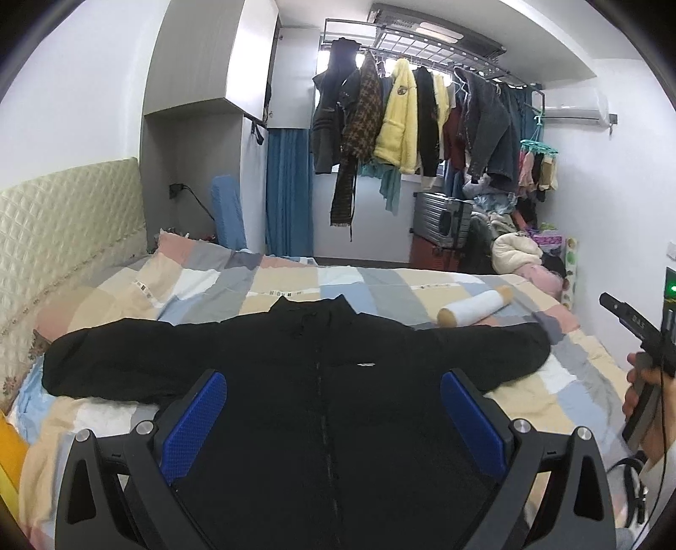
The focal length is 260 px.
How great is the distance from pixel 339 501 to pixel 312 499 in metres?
0.034

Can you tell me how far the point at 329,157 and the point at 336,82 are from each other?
51.8cm

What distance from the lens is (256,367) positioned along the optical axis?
479 mm

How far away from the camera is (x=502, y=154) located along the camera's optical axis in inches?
48.30

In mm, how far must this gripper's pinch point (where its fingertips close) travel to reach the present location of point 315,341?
451

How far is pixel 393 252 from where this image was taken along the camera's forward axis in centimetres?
255.6

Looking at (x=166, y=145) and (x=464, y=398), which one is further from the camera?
(x=166, y=145)

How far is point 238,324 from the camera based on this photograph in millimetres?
575

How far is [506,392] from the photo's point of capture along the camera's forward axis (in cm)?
46.4

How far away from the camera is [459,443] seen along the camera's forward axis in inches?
13.23

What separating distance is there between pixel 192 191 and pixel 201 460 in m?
1.493

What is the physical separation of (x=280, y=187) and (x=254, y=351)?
1.848 meters

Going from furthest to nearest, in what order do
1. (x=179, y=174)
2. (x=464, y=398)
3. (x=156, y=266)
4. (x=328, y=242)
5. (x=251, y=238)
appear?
(x=328, y=242)
(x=251, y=238)
(x=179, y=174)
(x=156, y=266)
(x=464, y=398)

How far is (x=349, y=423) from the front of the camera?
381mm

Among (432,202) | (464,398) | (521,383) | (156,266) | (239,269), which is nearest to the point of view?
(464,398)

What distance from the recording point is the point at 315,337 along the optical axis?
1.919 ft

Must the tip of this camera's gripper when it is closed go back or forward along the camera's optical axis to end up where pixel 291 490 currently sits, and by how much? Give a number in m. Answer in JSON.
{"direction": "forward", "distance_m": 0.132}

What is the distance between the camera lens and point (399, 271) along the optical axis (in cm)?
107.0

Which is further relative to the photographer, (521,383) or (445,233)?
(445,233)

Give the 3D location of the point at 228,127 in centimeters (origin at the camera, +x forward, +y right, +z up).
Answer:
(116.3, -59.9, 95.1)

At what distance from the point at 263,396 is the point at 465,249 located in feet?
6.643

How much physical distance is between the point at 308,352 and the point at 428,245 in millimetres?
1875

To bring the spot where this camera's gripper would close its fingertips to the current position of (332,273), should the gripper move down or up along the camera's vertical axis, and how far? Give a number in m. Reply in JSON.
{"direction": "up", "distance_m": 0.118}

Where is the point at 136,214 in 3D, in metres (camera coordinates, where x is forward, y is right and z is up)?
(0.904, -0.915, 0.375)

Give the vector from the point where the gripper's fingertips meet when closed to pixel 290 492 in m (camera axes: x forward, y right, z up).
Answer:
(0.130, -0.055, -0.217)

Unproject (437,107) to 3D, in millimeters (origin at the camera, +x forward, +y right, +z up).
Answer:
(1065, 565, 1024)
